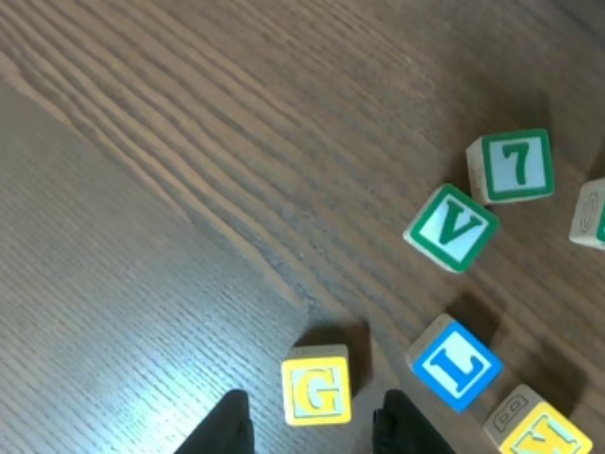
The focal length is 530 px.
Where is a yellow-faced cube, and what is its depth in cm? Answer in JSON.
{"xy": [317, 386], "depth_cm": 24.0}
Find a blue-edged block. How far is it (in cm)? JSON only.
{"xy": [454, 364], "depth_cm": 23.5}
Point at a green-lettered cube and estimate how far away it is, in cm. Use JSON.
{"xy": [451, 231], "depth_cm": 23.6}
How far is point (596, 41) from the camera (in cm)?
26.2
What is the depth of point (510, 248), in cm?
26.4
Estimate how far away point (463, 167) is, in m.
0.266
